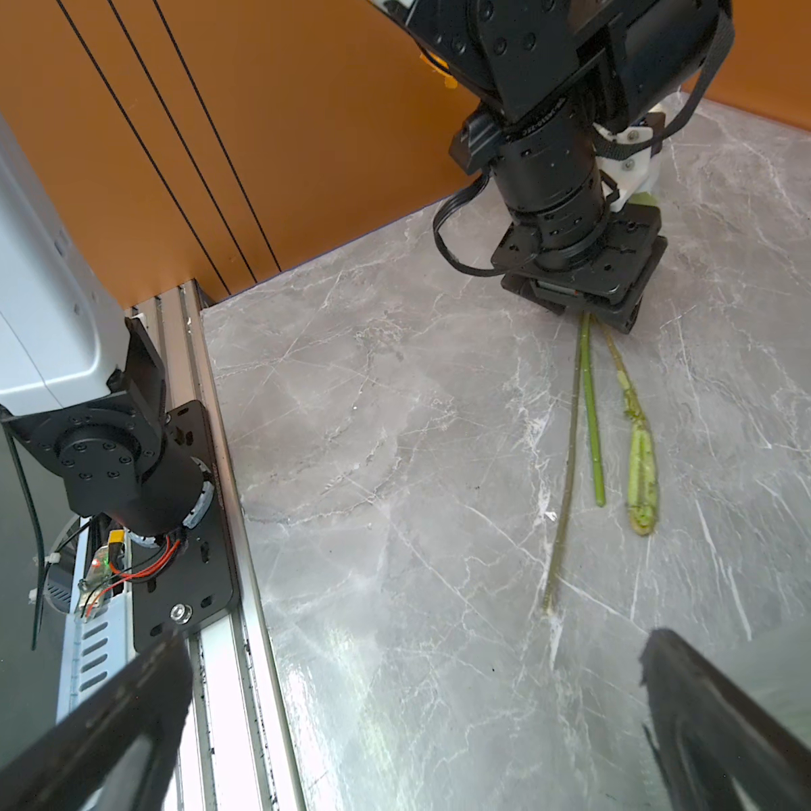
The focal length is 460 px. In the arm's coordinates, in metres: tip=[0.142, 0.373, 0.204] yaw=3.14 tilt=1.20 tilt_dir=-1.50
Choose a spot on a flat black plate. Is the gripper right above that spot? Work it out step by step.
Flat black plate: at (211, 566)
Spot straight below the gripper: (484, 754)
Gap right in the picture ≈ -0.181 m
Gap up in the picture ≈ 0.106 m
Picture right, in the arm's axes = (cos(yaw), sin(yaw)) = (cos(3.14), sin(3.14)) = (-1.000, 0.002)
Picture up, in the arm's axes = (-sin(yaw), cos(yaw)) = (-0.002, -1.000)
Move = gap right * picture right + gap up * picture up = -0.181 * (-1.000, 0.002) + 0.106 * (-0.002, -1.000) = (0.181, -0.106) m
Target = tip + move = (0.142, 0.373) + (0.181, -0.106) = (0.323, 0.267) m
Length of the move = sqrt(0.181^2 + (-0.106)^2) = 0.210 m
Lined up (within 0.02 m)? 0.210 >= 0.02, so no
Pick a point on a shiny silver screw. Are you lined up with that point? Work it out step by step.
Shiny silver screw: at (180, 613)
Spot straight below the gripper: (484, 754)
Gap right in the picture ≈ -0.191 m
Gap up in the picture ≈ 0.075 m
Picture right, in the arm's axes = (cos(yaw), sin(yaw)) = (cos(3.14), sin(3.14)) = (-1.000, 0.002)
Picture up, in the arm's axes = (-sin(yaw), cos(yaw)) = (-0.002, -1.000)
Move = gap right * picture right + gap up * picture up = -0.191 * (-1.000, 0.002) + 0.075 * (-0.002, -1.000) = (0.191, -0.075) m
Target = tip + move = (0.142, 0.373) + (0.191, -0.075) = (0.333, 0.298) m
Length of the move = sqrt(0.191^2 + (-0.075)^2) = 0.205 m
Lined up (within 0.02 m)? 0.205 >= 0.02, so no
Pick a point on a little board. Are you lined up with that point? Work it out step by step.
Little board: at (100, 572)
Spot straight below the gripper: (484, 754)
Gap right in the picture ≈ -0.277 m
Gap up in the picture ≈ 0.112 m
Picture right, in the arm's axes = (cos(yaw), sin(yaw)) = (cos(3.14), sin(3.14)) = (-1.000, 0.002)
Picture up, in the arm's axes = (-sin(yaw), cos(yaw)) = (-0.002, -1.000)
Move = gap right * picture right + gap up * picture up = -0.277 * (-1.000, 0.002) + 0.112 * (-0.002, -1.000) = (0.277, -0.113) m
Target = tip + move = (0.142, 0.373) + (0.277, -0.113) = (0.419, 0.260) m
Length of the move = sqrt(0.277^2 + (-0.113)^2) = 0.299 m
Lined up (within 0.02 m)? 0.299 >= 0.02, so no
